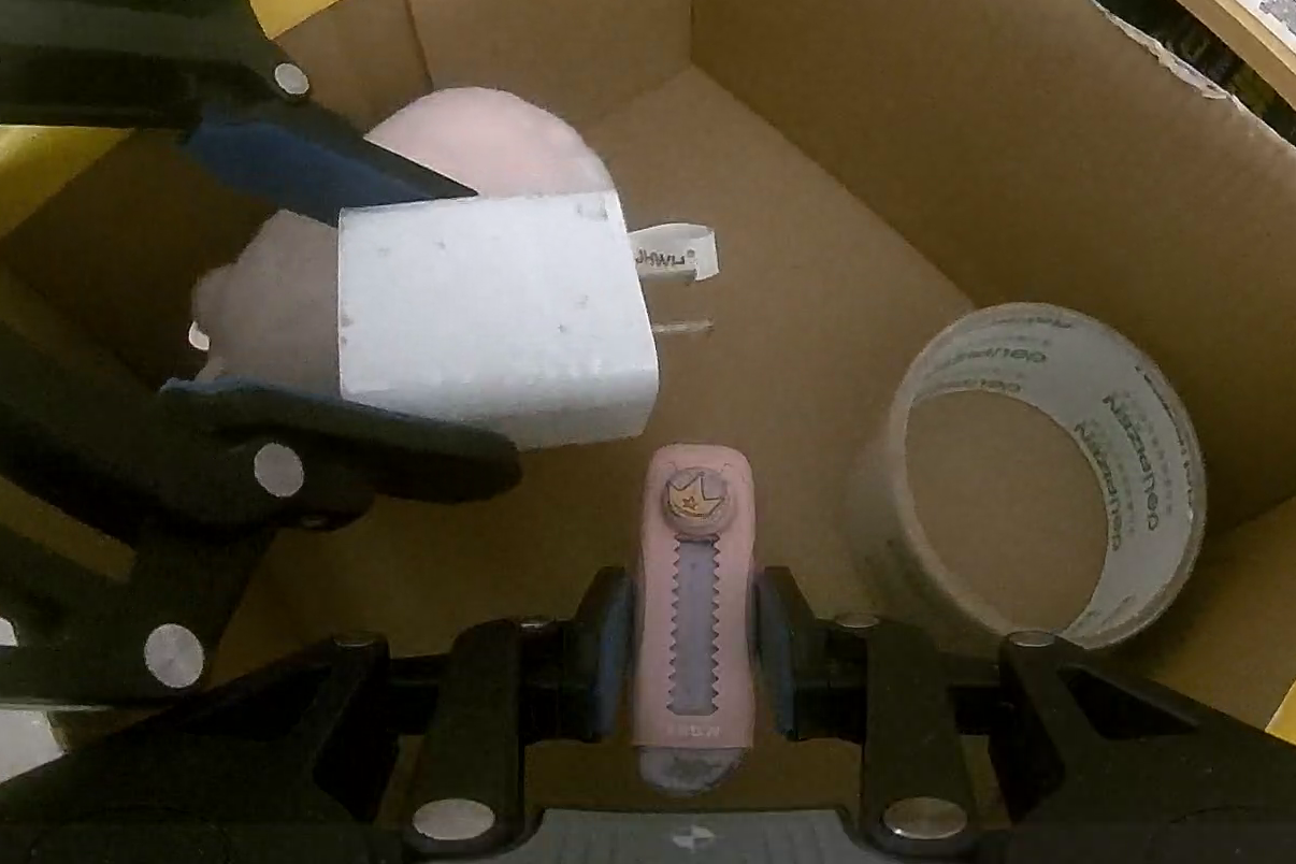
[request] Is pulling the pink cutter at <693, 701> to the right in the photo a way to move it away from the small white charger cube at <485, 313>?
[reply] Yes
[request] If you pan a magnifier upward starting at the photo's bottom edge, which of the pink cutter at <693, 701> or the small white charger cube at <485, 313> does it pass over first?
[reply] The pink cutter
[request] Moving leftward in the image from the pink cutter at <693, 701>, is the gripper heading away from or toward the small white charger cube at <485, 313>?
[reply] Toward
